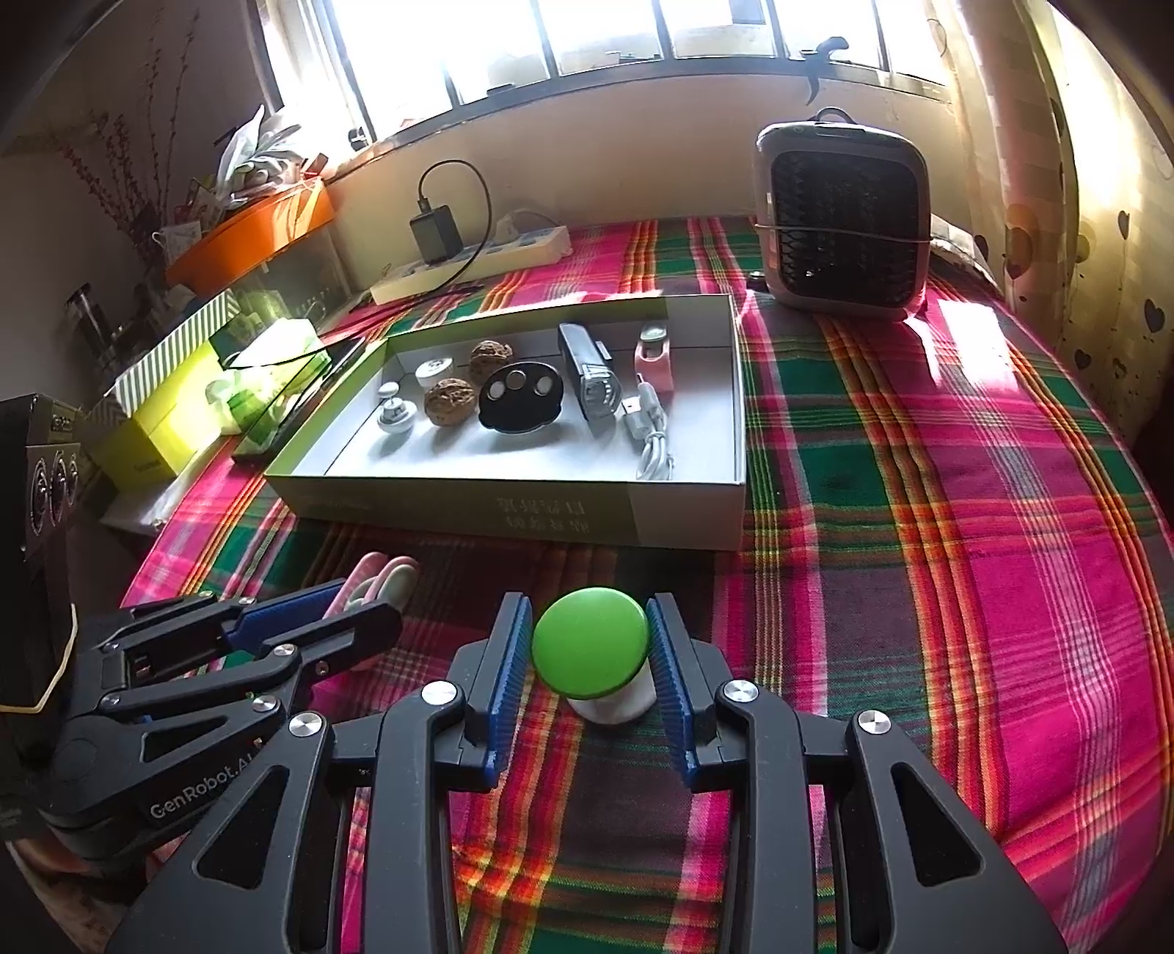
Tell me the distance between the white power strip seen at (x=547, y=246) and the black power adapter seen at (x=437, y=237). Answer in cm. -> 14.6
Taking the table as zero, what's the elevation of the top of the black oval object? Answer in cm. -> 2.9
